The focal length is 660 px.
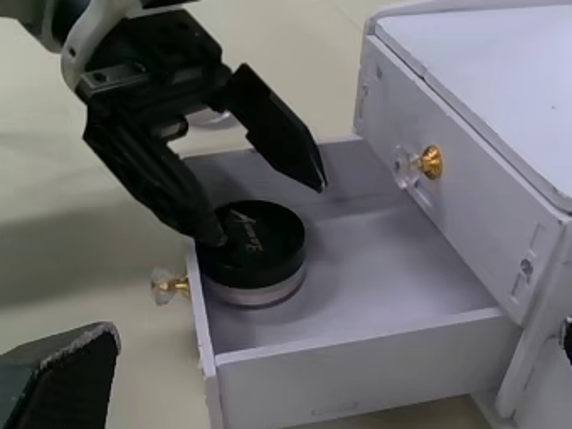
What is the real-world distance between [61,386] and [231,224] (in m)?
0.24

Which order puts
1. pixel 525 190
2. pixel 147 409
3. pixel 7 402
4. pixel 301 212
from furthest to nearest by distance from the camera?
pixel 301 212
pixel 147 409
pixel 525 190
pixel 7 402

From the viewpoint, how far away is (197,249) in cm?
30.5

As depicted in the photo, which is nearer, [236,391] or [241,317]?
[236,391]

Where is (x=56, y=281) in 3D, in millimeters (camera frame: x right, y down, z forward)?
(-118, 35, 337)

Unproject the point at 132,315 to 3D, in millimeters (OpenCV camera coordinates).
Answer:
(-75, 50, 321)

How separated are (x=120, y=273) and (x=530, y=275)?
8.13 inches

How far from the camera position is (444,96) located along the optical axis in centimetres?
26.6

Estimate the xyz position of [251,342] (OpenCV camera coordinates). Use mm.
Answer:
(-16, 59, 301)

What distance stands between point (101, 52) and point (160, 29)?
0.03m

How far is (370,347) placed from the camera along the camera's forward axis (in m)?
0.24

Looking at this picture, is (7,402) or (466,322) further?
(466,322)

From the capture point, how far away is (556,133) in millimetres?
237

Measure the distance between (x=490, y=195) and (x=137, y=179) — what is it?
0.14 m

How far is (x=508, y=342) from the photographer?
0.855ft

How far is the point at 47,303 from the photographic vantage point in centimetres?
32.5

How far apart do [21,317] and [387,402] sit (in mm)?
181

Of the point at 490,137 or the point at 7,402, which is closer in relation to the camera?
the point at 7,402

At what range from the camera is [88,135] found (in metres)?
0.29

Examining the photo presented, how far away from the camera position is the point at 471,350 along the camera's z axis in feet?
0.86

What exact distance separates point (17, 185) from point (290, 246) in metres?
0.19

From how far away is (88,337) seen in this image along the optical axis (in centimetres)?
8.7

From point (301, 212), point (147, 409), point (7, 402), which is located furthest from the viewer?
point (301, 212)
